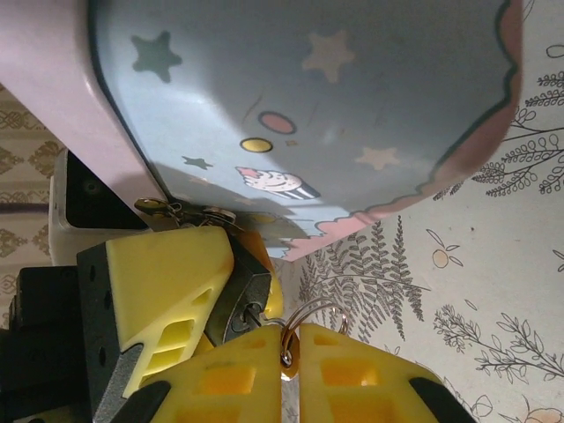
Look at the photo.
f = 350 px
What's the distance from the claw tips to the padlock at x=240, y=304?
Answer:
0.018 m in a straight line.
